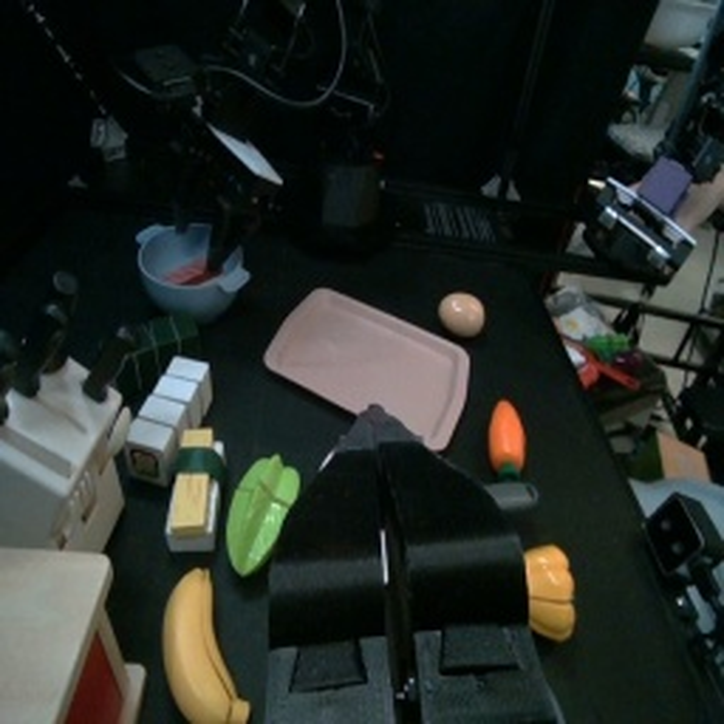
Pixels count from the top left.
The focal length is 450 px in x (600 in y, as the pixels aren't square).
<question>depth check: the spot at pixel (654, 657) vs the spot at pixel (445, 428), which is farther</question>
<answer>spot at pixel (445, 428)</answer>
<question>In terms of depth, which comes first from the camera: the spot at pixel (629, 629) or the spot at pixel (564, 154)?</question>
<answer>spot at pixel (629, 629)</answer>
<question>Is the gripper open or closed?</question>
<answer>It looks closed</answer>
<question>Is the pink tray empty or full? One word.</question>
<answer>Empty</answer>
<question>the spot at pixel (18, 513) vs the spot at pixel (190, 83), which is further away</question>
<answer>spot at pixel (190, 83)</answer>
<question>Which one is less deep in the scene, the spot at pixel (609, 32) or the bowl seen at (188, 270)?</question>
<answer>bowl seen at (188, 270)</answer>
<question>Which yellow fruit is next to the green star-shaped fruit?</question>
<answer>The banana</answer>
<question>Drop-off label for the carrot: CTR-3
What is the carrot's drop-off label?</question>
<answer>The carrot's drop-off label is CTR-3.</answer>
